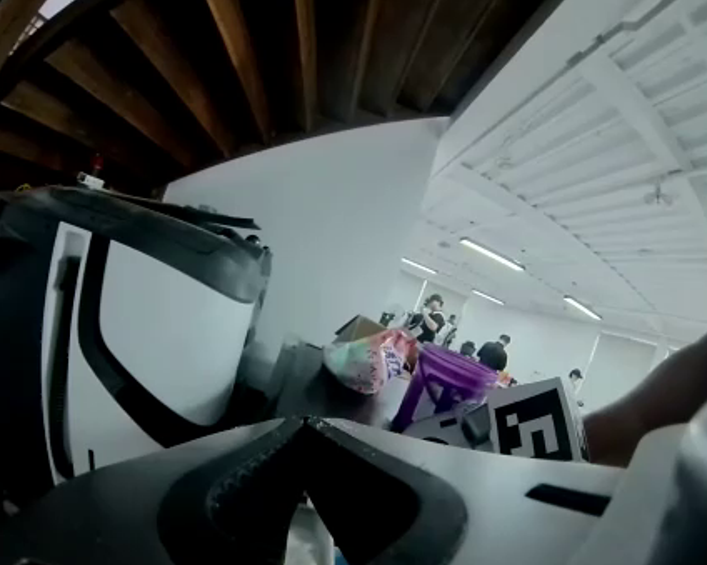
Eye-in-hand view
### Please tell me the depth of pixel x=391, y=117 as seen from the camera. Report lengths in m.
About 1.6 meters.

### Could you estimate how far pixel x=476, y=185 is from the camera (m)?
About 2.5 meters.

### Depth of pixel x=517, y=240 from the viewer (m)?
About 3.4 meters.

